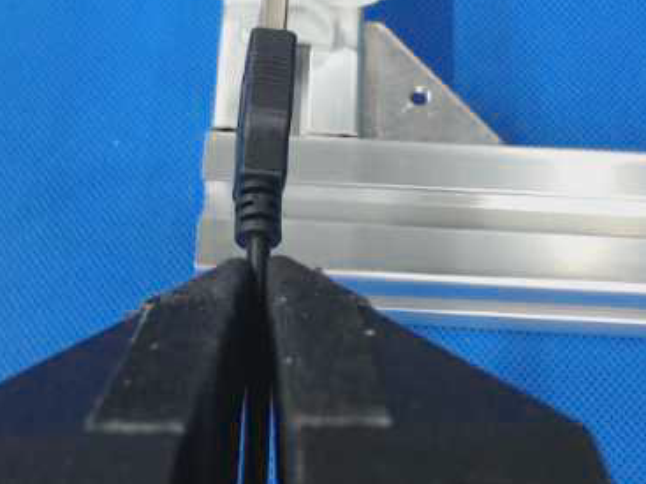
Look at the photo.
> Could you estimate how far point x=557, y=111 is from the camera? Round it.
27 cm
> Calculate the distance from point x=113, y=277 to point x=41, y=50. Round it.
6 cm
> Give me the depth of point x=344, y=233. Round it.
23 cm
